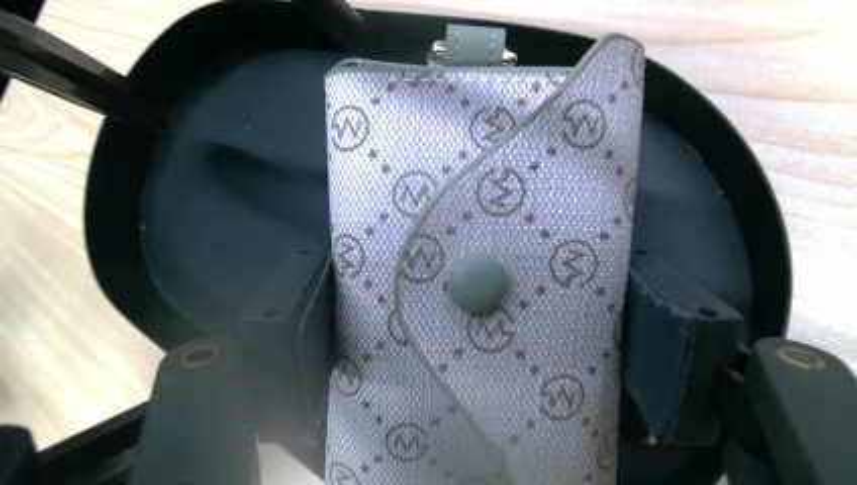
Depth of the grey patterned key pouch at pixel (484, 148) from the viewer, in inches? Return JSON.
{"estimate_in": 3.0}
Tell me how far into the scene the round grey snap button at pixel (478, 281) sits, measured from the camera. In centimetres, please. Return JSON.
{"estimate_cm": 7.7}
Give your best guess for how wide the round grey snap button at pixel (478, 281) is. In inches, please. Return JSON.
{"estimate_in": 0.4}
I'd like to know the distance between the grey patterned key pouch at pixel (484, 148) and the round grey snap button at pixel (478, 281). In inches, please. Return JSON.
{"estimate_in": 0.9}
